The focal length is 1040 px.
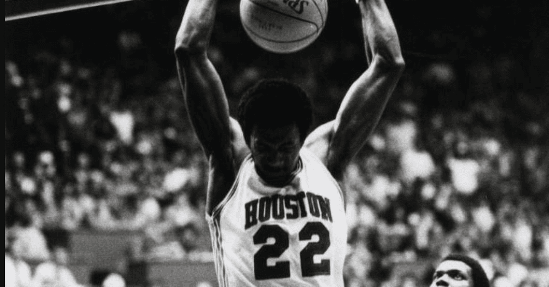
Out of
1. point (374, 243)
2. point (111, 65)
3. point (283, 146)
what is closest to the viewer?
point (283, 146)

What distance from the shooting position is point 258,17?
15.2ft

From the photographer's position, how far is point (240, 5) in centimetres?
475

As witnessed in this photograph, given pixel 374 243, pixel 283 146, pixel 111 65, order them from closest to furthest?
1. pixel 283 146
2. pixel 374 243
3. pixel 111 65

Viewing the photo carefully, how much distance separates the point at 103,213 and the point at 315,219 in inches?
375

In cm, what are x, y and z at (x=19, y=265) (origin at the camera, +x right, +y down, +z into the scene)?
(-273, 131, 1109)

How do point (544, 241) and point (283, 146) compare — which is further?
point (544, 241)

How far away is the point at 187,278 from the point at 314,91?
5968mm

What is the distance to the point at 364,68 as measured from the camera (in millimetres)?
19203

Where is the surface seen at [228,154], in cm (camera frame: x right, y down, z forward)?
(-20, 4, 440)

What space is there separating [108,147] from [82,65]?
2.26 metres

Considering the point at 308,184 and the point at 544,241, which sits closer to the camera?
the point at 308,184

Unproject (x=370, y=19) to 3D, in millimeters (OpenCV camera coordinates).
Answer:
(424, -549, 4574)

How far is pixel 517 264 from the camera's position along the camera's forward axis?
14078mm

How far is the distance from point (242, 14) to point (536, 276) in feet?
33.8

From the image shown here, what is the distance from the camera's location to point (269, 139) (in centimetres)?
411

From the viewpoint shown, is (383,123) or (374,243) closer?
(374,243)

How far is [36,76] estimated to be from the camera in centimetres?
1520

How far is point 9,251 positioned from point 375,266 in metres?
4.74

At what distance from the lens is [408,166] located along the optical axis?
1612cm

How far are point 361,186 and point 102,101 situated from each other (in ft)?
13.4

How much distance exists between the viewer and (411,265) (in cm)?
1355

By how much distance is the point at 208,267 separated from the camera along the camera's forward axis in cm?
1305
